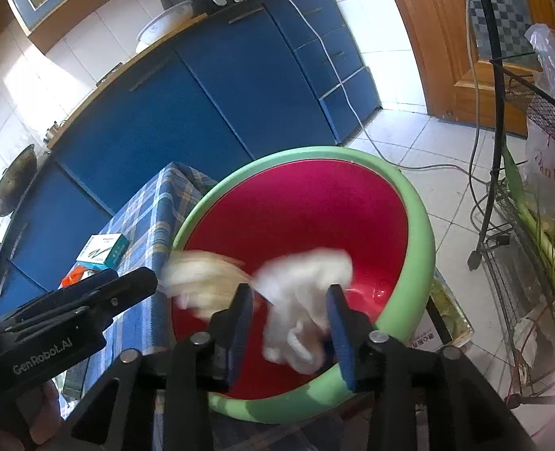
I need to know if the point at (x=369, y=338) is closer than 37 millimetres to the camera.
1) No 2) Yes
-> 1) No
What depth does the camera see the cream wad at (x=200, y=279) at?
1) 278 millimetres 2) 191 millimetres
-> 2) 191 millimetres
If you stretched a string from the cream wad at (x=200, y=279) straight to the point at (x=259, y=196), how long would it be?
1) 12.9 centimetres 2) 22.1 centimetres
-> 1) 12.9 centimetres
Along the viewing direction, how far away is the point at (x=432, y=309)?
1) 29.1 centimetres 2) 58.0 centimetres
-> 1) 29.1 centimetres
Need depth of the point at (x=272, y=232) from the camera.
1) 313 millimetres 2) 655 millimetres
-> 1) 313 millimetres
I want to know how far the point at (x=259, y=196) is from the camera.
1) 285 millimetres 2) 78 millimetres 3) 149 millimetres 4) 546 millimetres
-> 1) 285 millimetres
